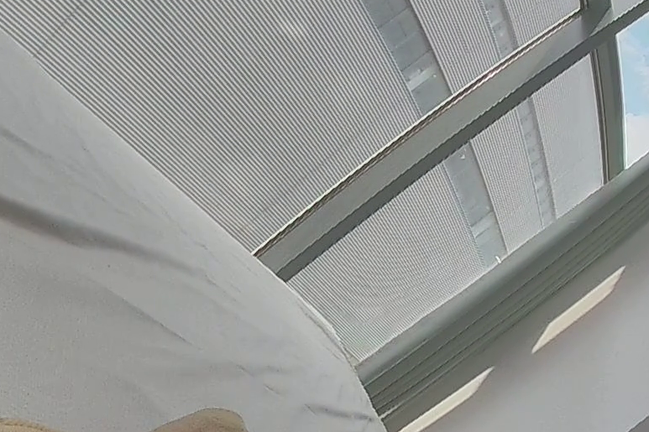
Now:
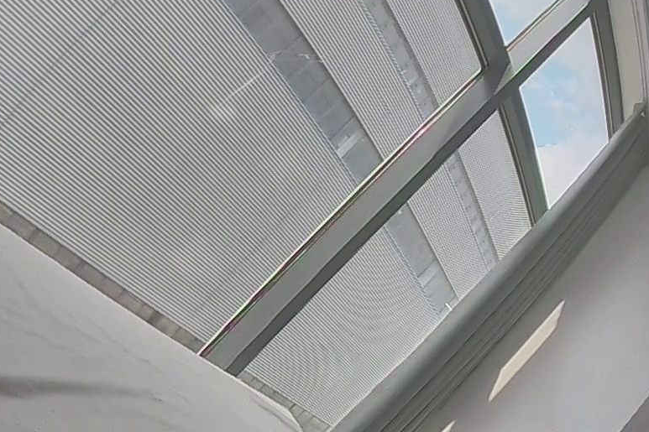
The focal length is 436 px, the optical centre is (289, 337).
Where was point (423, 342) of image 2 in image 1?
[477, 280]
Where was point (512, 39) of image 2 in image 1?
out of view
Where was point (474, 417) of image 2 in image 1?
[514, 366]
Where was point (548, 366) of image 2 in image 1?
[598, 328]
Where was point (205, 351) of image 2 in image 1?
[254, 254]
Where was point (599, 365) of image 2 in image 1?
[648, 337]
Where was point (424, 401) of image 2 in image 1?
[467, 340]
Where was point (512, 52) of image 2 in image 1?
out of view
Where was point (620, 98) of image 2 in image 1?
out of view
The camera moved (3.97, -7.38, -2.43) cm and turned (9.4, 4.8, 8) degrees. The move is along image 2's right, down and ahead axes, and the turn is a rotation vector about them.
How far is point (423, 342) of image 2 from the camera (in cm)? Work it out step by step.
Same point in image 1: (477, 280)
Lens distortion: too large to triangulate
Depth by eye ≈ 198.4 cm
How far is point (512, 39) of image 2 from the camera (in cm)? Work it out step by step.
Same point in image 1: out of view, so can't triangulate
Depth by eye ≈ 151.8 cm
